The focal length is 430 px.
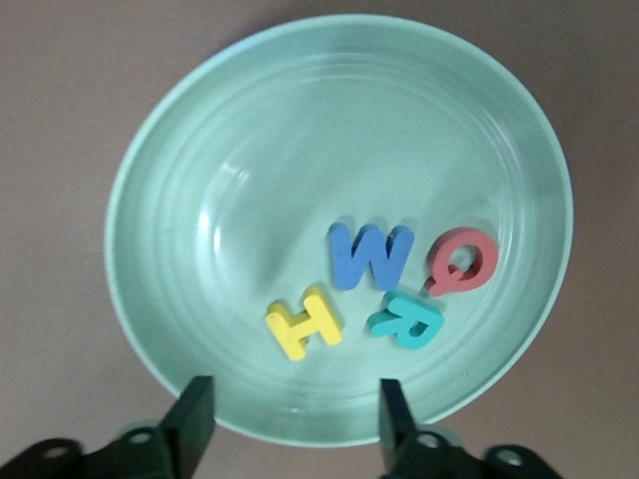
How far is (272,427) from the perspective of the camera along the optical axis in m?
0.216

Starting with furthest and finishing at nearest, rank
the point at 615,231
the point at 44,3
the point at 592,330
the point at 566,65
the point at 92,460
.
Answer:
the point at 592,330, the point at 615,231, the point at 566,65, the point at 44,3, the point at 92,460

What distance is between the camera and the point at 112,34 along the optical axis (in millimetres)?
165

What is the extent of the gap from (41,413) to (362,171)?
21.2cm

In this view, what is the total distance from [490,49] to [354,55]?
0.061 m

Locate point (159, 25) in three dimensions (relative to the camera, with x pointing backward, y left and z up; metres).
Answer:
(-0.166, 0.061, 0.082)

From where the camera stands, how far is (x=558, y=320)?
23.6 centimetres

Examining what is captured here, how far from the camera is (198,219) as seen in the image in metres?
0.190

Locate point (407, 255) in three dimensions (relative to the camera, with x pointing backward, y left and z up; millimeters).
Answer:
(-199, -41, -8)

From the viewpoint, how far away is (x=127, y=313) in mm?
180

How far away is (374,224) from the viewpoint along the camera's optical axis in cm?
19.9

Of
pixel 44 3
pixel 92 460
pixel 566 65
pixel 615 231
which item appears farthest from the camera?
pixel 615 231

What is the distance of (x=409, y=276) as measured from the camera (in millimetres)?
211

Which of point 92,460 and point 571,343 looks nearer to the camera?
point 92,460

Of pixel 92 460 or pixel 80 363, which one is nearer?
pixel 92 460

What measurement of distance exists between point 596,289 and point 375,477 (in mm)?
176

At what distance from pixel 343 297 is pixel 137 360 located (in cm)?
11.2

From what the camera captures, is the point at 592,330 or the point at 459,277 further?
the point at 592,330

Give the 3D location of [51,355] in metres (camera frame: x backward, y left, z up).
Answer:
(-0.215, 0.136, -0.059)

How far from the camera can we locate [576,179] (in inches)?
8.07

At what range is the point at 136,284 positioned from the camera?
7.22 inches

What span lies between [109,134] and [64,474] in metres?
0.129

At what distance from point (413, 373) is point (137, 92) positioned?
19.0 cm
